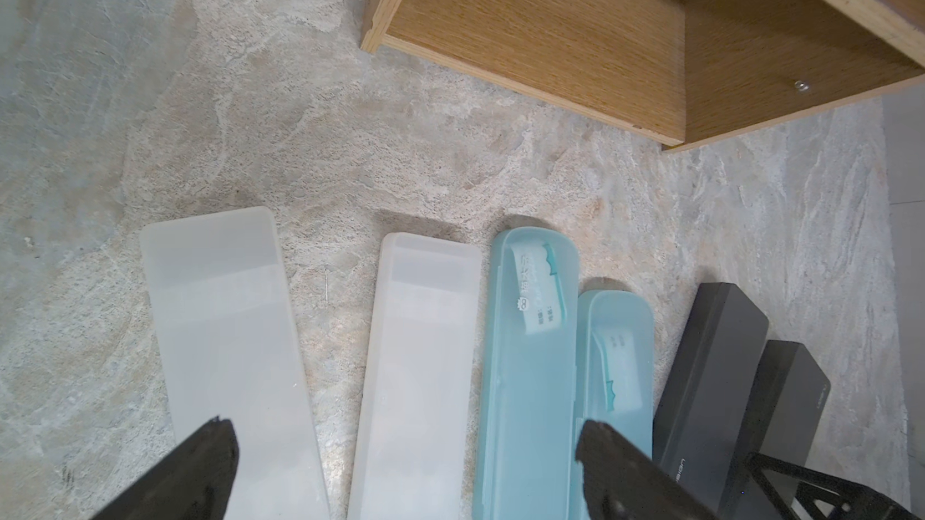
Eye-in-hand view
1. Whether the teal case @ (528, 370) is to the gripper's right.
yes
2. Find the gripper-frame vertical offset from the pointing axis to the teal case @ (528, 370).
down: 5.0 in
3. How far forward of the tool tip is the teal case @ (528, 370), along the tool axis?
approximately 5.4 in
